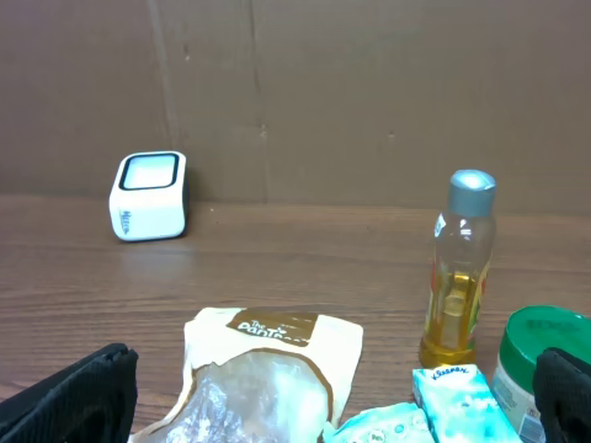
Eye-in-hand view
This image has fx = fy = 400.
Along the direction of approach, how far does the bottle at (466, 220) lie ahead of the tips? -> 0.180 metres
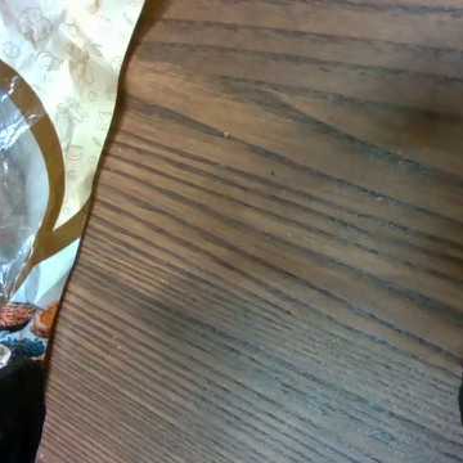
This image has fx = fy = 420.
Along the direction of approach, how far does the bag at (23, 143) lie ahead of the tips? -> 0.057 metres
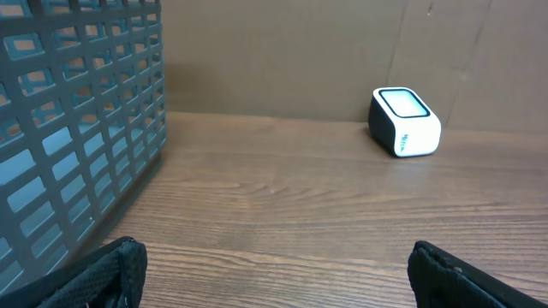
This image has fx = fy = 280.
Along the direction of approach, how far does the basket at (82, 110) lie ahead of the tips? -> 0.153 metres
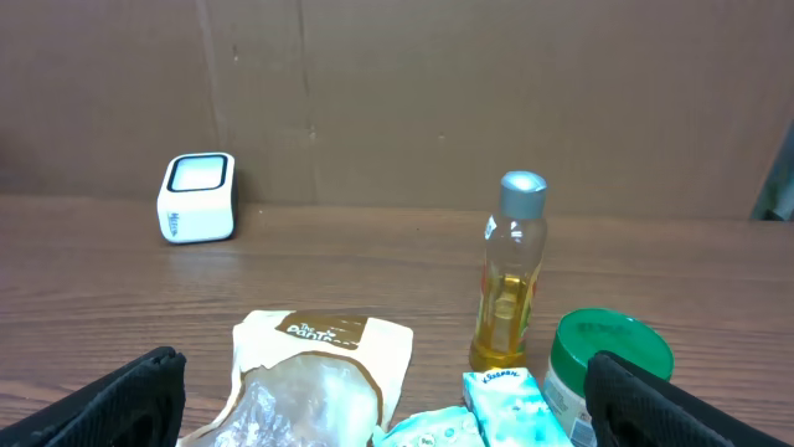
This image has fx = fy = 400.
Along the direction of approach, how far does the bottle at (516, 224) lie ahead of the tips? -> 0.180 metres
